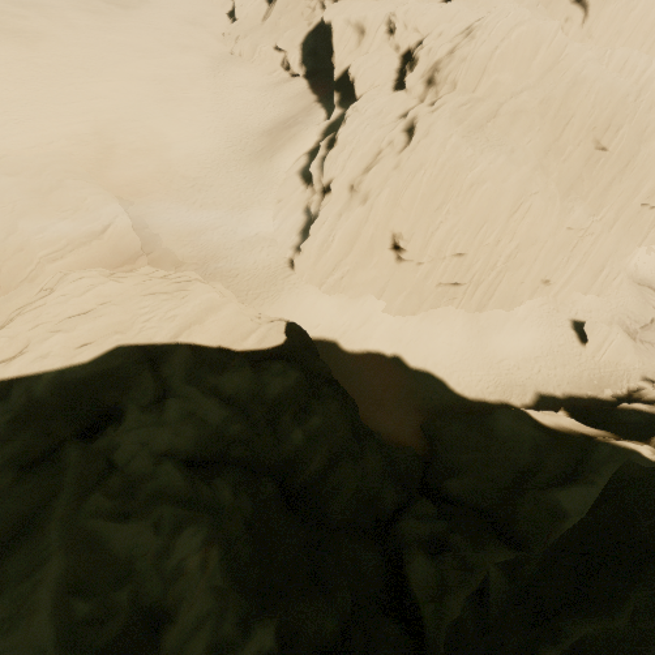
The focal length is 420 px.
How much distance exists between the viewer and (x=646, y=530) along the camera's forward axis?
212 inches

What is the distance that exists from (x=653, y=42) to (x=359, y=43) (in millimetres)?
27357

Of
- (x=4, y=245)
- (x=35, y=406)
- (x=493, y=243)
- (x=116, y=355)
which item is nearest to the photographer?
(x=35, y=406)

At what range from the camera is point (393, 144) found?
29.2 meters

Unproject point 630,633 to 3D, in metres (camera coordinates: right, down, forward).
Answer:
(2.08, 2.09, 2.69)

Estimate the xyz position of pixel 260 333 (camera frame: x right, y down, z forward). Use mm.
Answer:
(-2574, 232, 16817)

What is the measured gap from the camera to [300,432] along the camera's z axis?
50.2ft

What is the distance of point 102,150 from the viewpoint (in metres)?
34.1

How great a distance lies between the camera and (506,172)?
26.3m

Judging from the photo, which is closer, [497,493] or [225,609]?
[225,609]

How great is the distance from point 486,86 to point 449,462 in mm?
25773

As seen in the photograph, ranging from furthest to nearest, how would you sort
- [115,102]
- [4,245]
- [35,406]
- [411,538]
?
[115,102]
[4,245]
[411,538]
[35,406]

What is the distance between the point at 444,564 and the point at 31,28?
2123 inches

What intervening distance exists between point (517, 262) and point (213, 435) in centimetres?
2754

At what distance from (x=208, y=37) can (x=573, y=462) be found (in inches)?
2345

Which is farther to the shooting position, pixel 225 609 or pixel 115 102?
pixel 115 102

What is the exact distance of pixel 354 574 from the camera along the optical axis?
14958 millimetres

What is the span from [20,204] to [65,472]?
20.0 m

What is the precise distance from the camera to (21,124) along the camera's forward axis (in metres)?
32.8

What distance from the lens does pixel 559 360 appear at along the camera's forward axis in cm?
3132

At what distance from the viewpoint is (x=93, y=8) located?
48.1 m

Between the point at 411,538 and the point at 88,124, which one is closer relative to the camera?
the point at 411,538

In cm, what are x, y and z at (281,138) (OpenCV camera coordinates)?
(-400, -1710, 3834)
